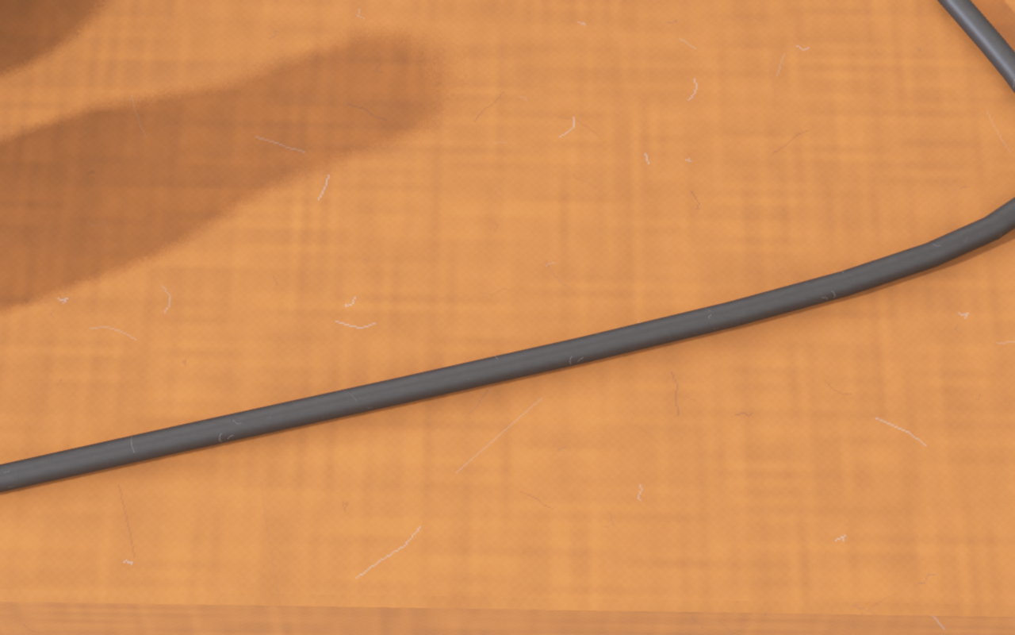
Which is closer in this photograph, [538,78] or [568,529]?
[568,529]

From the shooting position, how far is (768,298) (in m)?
0.531

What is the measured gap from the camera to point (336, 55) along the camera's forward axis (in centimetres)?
57.0

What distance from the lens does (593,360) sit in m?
0.526

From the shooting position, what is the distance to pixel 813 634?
1.680 ft

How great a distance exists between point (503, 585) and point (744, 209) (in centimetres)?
11.3

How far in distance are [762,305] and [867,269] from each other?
0.027 meters

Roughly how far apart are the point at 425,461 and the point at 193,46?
0.423 feet

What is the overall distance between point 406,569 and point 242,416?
2.01 inches

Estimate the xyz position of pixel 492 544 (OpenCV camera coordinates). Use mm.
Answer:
(-3, 50, 506)

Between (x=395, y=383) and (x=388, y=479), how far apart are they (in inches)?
0.86

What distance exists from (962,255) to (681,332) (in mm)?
71

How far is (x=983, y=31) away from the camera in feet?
1.869

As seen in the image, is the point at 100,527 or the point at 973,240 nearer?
the point at 100,527

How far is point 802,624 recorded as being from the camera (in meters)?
0.507

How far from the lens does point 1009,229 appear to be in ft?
1.785

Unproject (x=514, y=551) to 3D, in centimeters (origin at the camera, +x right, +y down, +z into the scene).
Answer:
(0.1, 5.2, 50.5)

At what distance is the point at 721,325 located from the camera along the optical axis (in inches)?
20.83

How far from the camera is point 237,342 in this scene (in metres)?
0.530

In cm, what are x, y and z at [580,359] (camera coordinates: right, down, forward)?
(1.7, 1.0, 52.4)

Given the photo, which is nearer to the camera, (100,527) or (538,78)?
(100,527)
